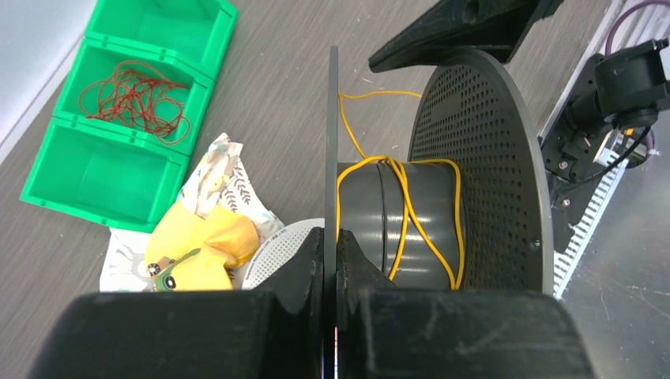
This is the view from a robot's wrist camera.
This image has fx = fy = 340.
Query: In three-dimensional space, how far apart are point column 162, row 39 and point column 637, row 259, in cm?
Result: 79.8 cm
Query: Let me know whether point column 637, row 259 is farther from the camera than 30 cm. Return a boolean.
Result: true
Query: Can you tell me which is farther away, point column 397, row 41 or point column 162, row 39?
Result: point column 162, row 39
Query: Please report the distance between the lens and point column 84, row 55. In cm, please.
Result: 47.7 cm
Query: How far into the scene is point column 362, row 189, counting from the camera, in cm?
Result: 16.7 cm
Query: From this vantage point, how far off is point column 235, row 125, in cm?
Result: 53.4 cm
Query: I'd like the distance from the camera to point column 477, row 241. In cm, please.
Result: 15.0 cm
